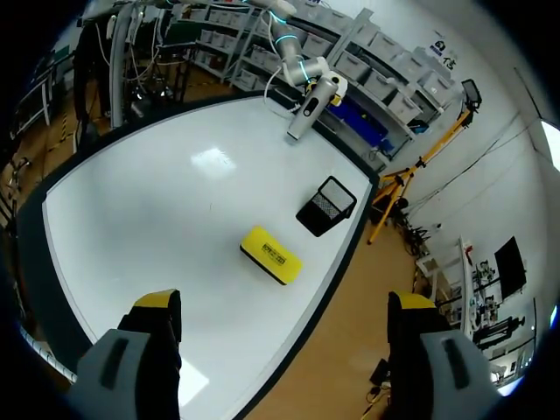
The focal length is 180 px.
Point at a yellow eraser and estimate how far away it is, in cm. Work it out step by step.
Pixel: (271, 255)
Opposite edges: (247, 234), (296, 277)
Span in the image = √((296 - 247)² + (277 - 234)²) = 65 px
True span ≈ 11.1 cm
Depth = focal length × true span / span in the image = 180 × 11.1 / 65 = 30.7 cm
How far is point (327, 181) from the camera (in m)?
0.36
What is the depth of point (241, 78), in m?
1.99
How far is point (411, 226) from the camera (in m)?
2.29
